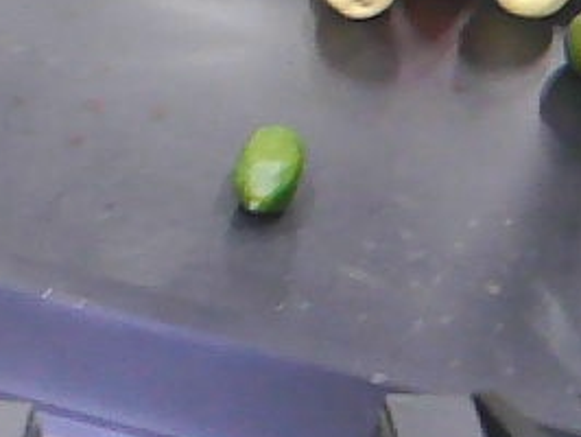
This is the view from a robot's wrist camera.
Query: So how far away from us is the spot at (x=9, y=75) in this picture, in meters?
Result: I'd say 0.904 m.
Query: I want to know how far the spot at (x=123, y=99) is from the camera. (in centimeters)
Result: Roughly 90.1 cm from the viewpoint.
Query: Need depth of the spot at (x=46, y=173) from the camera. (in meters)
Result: The camera is 0.812 m from the spot at (x=46, y=173).
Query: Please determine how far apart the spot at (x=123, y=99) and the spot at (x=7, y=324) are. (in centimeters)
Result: 31.2 cm or so.
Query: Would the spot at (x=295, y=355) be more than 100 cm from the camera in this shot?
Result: Nope
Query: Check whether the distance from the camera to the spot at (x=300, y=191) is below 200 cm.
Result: Yep
